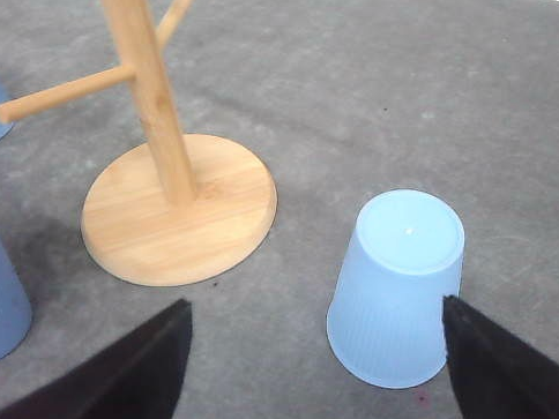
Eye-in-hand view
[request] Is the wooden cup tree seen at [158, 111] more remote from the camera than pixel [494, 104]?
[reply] No.
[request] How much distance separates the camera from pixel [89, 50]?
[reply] Roughly 0.576 m.
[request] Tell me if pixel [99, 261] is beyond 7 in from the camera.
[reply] Yes.
